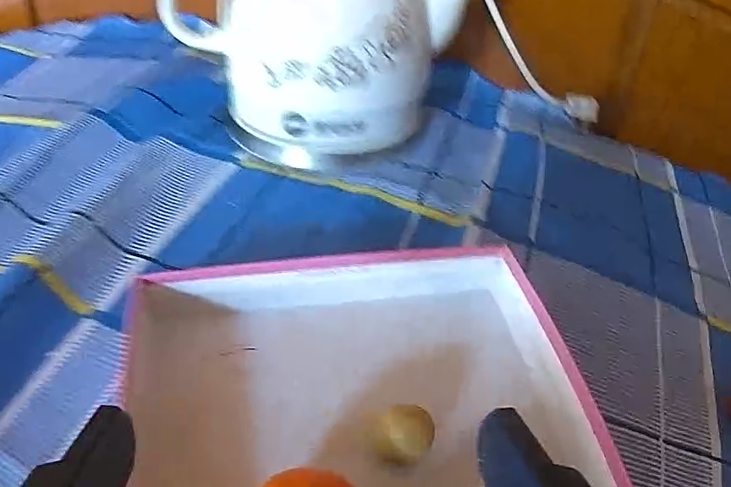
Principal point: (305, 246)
Question: Relative to the camera, what is the 3D location of the white electric kettle? Give three values in cm along the axes x right, y down, z forward.
Answer: 1.3, -14.5, 29.8

